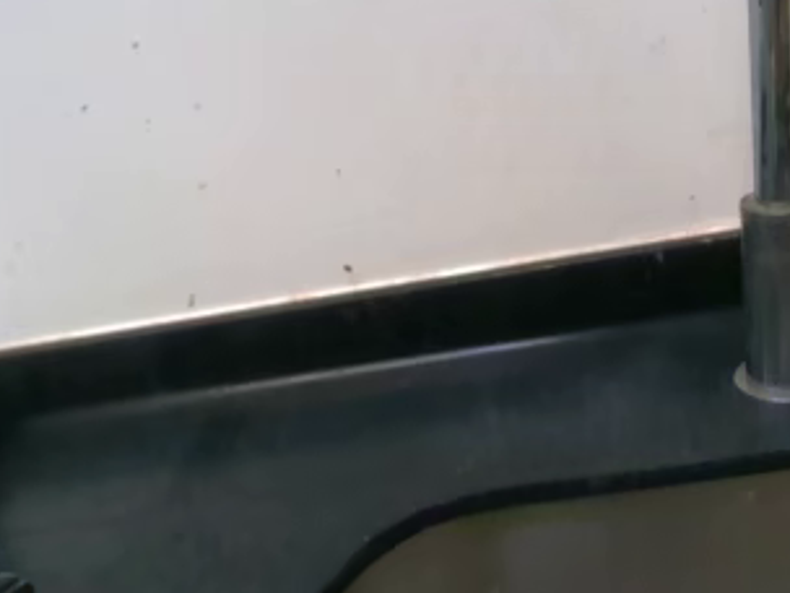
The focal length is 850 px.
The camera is 24 cm above the counter.
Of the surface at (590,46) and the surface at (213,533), the surface at (213,533) is lower.
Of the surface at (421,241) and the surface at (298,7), the surface at (298,7) is higher.
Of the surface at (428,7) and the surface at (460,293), the surface at (428,7) is higher.
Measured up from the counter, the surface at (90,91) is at 18 cm.
